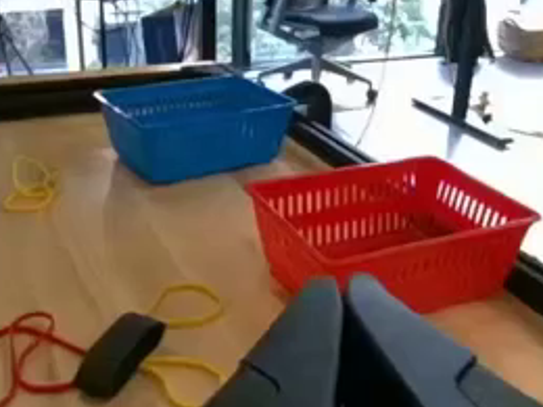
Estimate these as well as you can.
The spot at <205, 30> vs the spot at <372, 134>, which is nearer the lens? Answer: The spot at <205, 30>
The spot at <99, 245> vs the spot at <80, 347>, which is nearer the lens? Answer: The spot at <80, 347>
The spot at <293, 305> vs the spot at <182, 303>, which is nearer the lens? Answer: The spot at <293, 305>
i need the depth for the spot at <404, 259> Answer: 0.367 m
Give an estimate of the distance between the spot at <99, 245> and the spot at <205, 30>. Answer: 2.111 m
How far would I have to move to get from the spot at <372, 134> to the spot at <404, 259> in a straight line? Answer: 2.878 m
